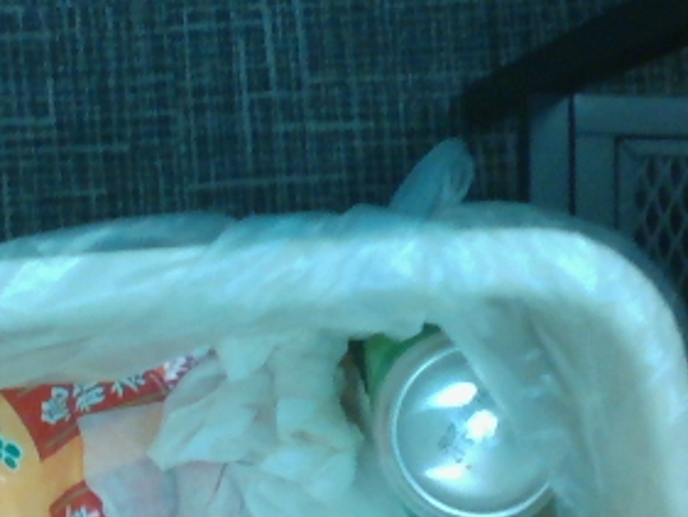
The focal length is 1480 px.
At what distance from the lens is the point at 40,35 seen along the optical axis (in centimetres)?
38.8

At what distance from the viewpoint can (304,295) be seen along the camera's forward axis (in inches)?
11.93

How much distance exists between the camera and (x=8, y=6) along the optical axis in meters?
0.386

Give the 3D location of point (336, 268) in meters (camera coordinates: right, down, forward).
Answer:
(-0.001, 0.002, 0.304)

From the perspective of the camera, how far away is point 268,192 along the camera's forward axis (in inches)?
15.70

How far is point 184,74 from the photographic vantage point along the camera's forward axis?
0.395 meters

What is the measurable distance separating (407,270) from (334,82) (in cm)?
11.0

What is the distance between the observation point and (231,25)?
397 mm

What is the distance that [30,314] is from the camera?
0.295m

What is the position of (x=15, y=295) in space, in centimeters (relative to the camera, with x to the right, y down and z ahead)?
(-6.6, 0.7, 29.4)

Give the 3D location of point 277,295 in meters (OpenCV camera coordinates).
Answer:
(-0.013, 0.008, 0.302)

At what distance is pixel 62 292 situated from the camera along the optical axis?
29.5cm

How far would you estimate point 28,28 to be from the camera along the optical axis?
0.387 metres
